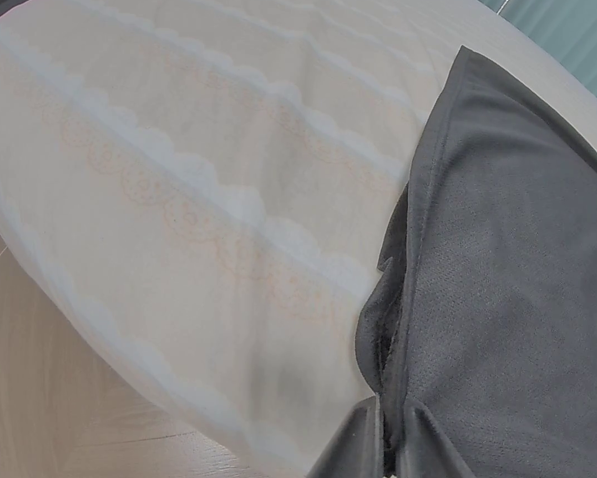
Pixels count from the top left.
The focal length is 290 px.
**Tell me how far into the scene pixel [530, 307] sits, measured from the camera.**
It's 125 mm away.

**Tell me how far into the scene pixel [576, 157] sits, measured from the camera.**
It's 245 mm away.

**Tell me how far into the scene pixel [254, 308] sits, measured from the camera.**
It's 112 mm away.

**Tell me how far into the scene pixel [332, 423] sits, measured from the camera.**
It's 98 mm away.

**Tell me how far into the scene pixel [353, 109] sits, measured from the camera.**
It's 179 mm away.

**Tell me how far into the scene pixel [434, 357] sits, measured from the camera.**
It's 106 mm away.

